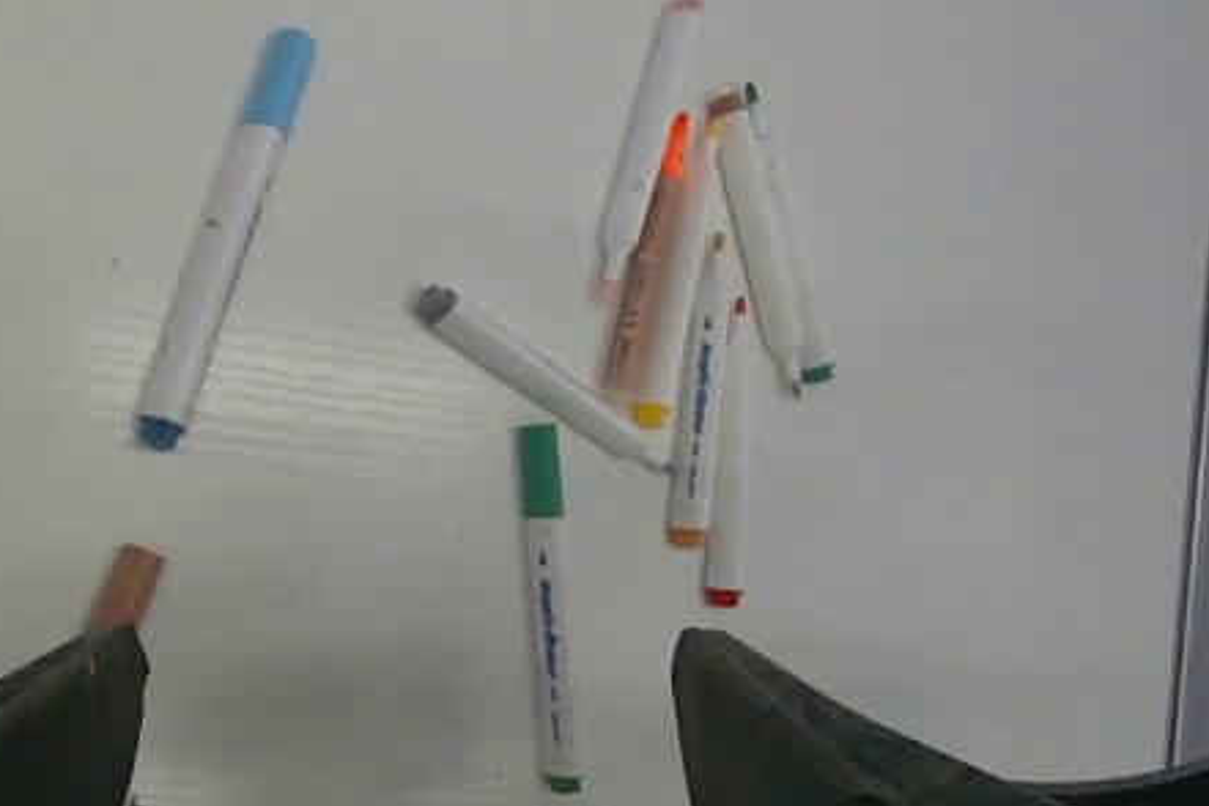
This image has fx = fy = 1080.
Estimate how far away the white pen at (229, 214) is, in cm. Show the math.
Physical size ≈ 12.3 cm
Endpoints: (151, 445), (294, 27)
Apparent size = √((294 - 151)² + (445 - 27)²) = 442 px
Depth = focal length × physical size / apparent size = 1080 × 12.3 / 442 = 30.1 cm
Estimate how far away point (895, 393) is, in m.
0.435
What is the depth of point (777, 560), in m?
0.406
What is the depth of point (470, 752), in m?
0.344
